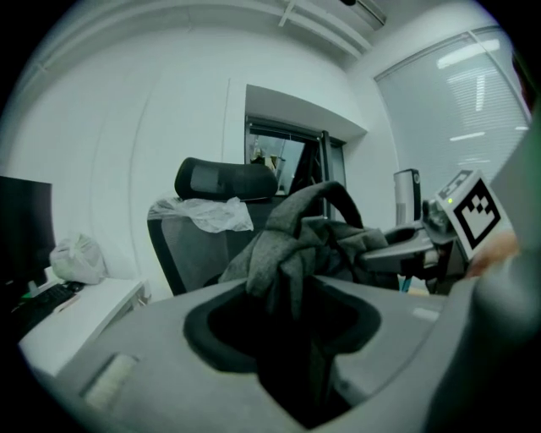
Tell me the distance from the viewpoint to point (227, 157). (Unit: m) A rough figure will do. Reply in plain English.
The z-distance from the camera to point (227, 157) is 0.62 meters.
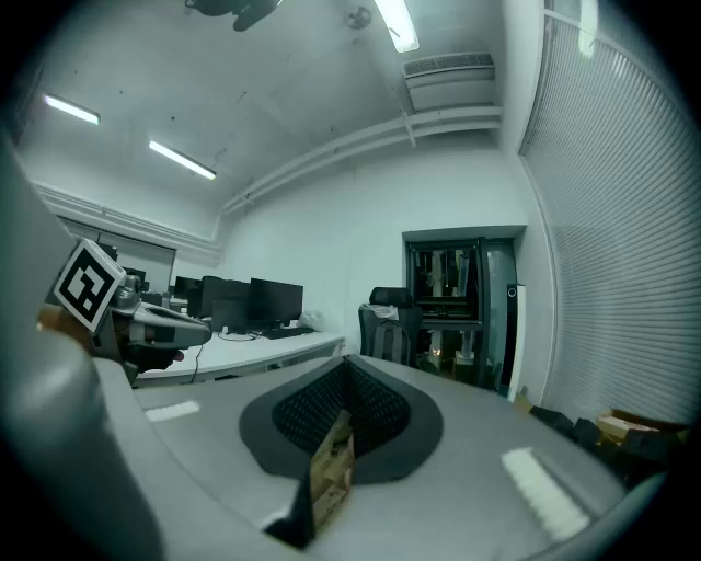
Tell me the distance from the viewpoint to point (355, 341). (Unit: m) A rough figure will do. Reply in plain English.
The z-distance from the camera to point (355, 341) is 1.79 meters.
